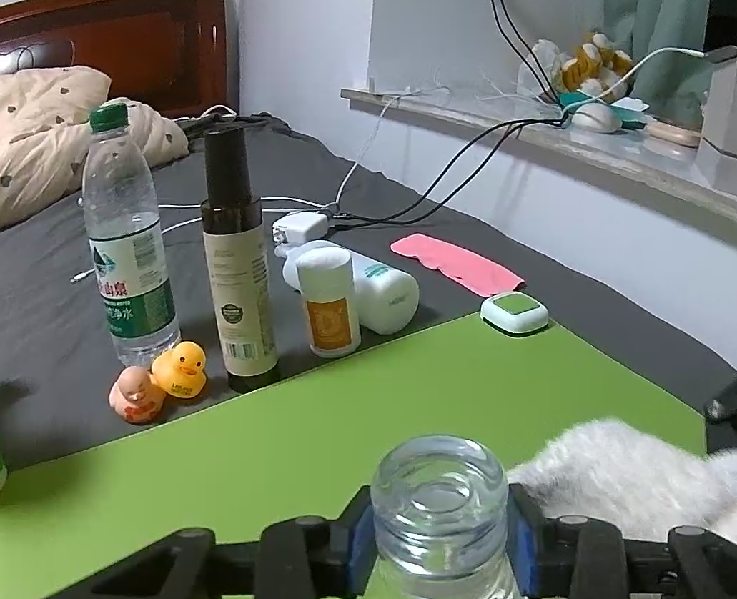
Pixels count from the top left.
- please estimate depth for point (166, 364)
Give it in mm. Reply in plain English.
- In camera coordinates, point (166, 364) has a depth of 382 mm.
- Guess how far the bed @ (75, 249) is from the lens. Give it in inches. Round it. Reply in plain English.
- In camera coordinates, the bed @ (75, 249) has a depth of 27 in.
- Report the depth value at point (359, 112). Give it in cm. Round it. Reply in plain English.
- Looking through the camera, point (359, 112) is about 106 cm away.
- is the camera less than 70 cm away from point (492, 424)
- Yep.
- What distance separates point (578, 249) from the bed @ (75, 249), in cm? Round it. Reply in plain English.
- Point (578, 249) and the bed @ (75, 249) sit about 68 cm from each other.
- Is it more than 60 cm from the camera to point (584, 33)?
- Yep.
